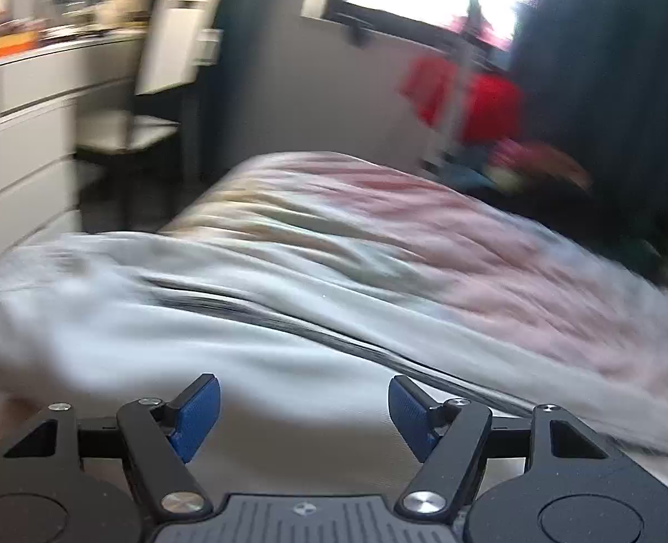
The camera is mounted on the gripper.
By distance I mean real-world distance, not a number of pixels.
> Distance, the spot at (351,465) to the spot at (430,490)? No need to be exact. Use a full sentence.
The spot at (351,465) and the spot at (430,490) are 189 millimetres apart.
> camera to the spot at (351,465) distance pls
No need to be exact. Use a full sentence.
The depth at the spot at (351,465) is 234 millimetres.
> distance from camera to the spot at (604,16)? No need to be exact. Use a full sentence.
Measured from the camera, the spot at (604,16) is 1099 millimetres away.
